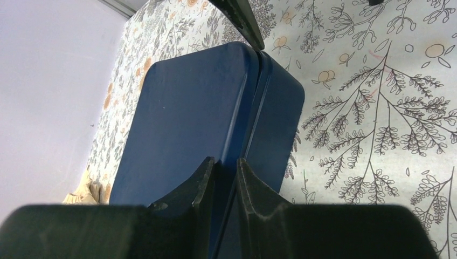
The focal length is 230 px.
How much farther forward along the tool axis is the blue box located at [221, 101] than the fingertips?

38 millimetres

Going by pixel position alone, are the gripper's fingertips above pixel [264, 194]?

yes

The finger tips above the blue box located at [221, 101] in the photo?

no

